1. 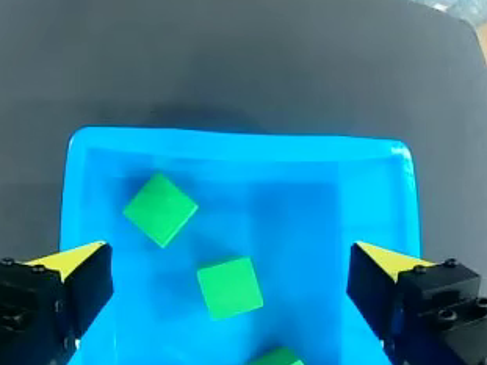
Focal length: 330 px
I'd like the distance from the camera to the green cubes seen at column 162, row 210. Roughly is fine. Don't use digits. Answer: seventeen centimetres
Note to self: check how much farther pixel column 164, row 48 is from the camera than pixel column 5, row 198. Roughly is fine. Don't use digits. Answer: four centimetres
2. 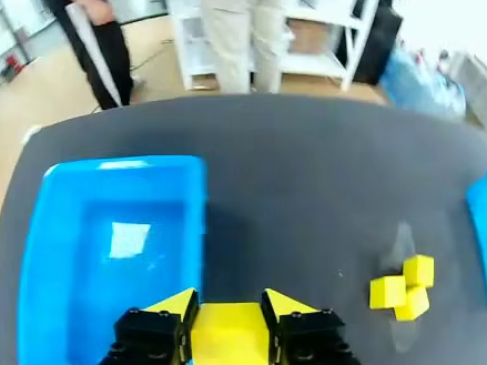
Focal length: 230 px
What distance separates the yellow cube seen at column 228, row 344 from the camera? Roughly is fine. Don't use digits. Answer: eight centimetres
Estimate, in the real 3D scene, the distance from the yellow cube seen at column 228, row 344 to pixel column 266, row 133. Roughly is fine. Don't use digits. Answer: twenty-six centimetres
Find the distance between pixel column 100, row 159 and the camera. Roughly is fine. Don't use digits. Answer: nineteen centimetres
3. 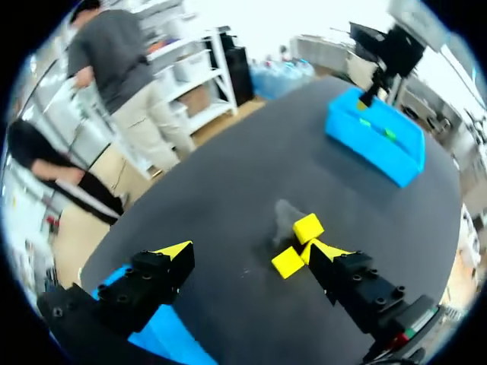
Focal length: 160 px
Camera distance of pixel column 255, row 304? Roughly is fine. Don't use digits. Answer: eighteen centimetres
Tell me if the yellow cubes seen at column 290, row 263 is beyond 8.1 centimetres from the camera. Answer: yes
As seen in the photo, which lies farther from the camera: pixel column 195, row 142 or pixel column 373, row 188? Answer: pixel column 195, row 142
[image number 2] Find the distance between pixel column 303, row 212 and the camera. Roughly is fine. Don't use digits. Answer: twenty-five centimetres
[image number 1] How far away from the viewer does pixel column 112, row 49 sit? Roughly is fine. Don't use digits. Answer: twenty-one centimetres
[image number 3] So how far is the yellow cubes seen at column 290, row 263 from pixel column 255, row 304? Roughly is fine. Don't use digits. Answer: eight centimetres
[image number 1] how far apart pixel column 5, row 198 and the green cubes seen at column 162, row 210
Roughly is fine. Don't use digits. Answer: twelve centimetres
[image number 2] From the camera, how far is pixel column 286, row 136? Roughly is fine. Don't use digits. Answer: thirty centimetres
